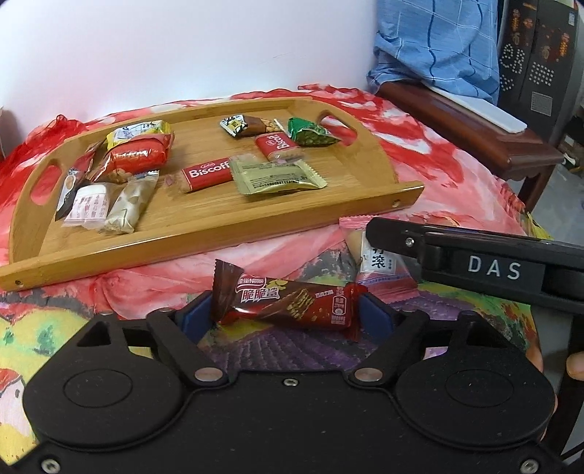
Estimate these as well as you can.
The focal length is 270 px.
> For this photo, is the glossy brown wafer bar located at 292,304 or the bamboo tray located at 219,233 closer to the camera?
The closer one is the glossy brown wafer bar.
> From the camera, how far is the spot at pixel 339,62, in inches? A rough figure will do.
About 23 in from the camera.
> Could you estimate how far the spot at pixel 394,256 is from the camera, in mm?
About 169 mm from the camera.
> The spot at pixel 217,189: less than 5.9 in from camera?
No.
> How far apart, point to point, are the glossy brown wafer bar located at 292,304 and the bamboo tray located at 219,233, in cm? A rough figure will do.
About 7 cm apart.
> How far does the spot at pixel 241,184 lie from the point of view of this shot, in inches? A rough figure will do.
I'd say 8 in.
